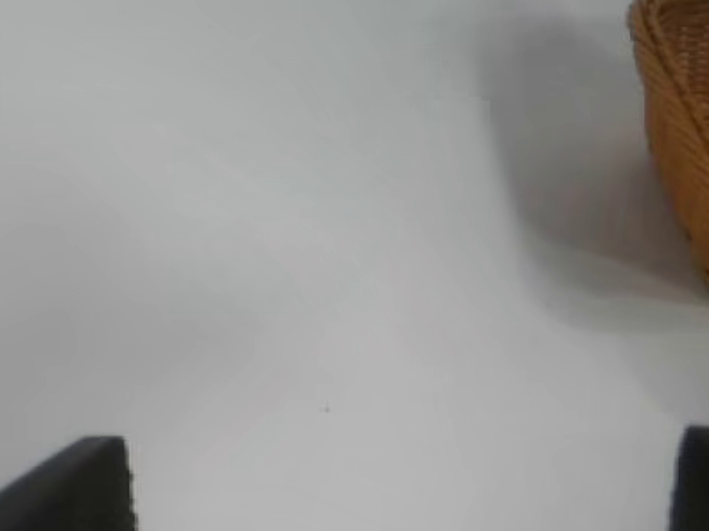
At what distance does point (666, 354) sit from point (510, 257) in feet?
0.30

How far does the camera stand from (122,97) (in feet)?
1.82

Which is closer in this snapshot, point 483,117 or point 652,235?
point 652,235

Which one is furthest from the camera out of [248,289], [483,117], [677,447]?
[483,117]

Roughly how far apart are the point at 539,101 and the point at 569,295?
158 mm

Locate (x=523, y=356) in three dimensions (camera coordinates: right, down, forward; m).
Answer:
(0.078, 0.042, 0.421)

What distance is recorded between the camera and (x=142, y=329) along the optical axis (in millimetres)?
434

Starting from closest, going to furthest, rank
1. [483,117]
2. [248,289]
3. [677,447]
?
[677,447], [248,289], [483,117]

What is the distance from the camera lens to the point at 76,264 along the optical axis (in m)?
0.46

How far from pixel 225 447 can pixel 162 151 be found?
0.20 meters

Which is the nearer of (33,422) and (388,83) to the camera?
(33,422)

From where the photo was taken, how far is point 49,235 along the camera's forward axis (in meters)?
0.48

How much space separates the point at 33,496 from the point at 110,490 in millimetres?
17

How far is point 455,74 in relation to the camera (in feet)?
1.89

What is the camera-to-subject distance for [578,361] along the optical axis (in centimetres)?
41.8

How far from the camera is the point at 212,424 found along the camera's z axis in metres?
0.40

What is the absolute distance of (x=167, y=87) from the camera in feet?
1.84

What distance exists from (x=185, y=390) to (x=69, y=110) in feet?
0.71

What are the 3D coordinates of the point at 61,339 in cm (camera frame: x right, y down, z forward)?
(-13.2, 3.4, 42.9)

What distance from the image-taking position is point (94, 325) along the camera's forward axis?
0.43 m

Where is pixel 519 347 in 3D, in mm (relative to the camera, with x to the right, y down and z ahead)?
(76, 38, 424)

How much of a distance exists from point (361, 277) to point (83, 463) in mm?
350

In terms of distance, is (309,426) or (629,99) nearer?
(309,426)
